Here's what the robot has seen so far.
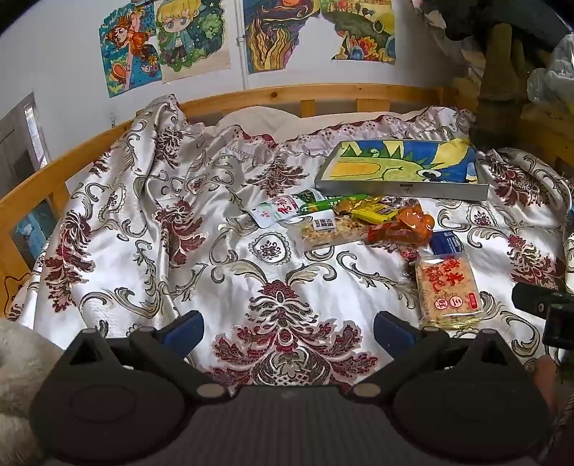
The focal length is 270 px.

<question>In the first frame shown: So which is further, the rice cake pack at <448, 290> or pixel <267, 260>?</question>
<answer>pixel <267, 260></answer>
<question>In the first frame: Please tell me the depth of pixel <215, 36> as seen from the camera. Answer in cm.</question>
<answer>around 66.6 cm</answer>
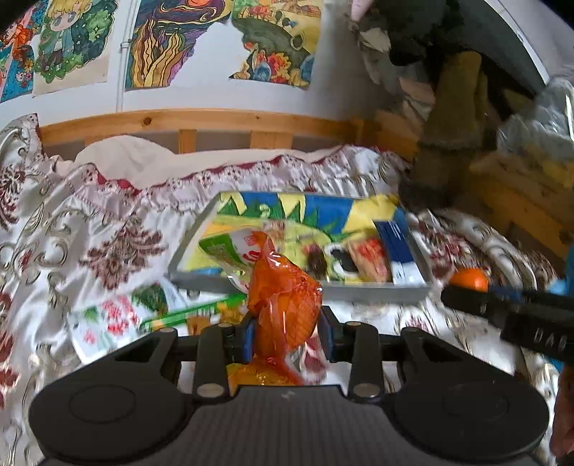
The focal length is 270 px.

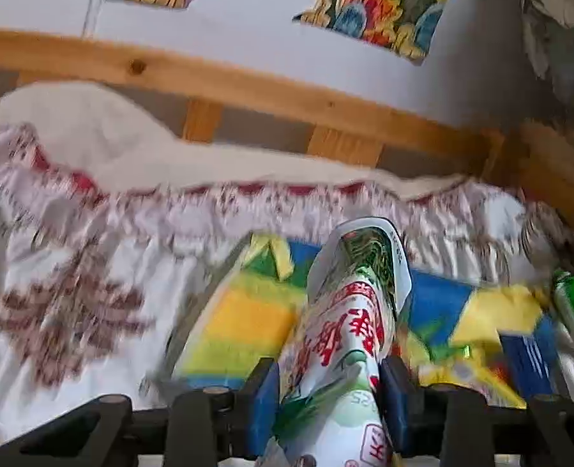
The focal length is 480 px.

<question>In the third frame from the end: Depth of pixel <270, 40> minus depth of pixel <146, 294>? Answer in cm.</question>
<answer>around 38.9 cm</answer>
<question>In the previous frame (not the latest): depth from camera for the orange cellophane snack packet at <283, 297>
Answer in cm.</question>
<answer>around 12.1 cm</answer>
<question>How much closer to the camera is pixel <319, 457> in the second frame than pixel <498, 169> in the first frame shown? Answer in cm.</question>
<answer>41.8 cm</answer>
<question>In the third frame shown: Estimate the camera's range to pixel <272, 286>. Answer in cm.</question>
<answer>around 52.1 cm</answer>
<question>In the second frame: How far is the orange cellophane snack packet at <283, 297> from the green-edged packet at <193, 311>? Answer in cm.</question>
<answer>around 21.2 cm</answer>
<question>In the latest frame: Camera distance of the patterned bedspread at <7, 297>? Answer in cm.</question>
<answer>around 39.6 cm</answer>
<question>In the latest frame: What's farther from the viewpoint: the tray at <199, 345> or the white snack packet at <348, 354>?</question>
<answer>the tray</answer>
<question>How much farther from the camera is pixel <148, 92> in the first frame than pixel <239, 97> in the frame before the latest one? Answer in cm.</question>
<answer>11.3 cm</answer>
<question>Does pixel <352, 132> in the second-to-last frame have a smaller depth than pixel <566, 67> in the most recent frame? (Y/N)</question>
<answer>N</answer>
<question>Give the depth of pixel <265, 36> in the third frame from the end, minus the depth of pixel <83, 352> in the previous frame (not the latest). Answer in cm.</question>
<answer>48.1 cm</answer>
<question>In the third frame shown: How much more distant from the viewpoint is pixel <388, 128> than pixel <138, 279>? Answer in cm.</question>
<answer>around 26.5 cm</answer>
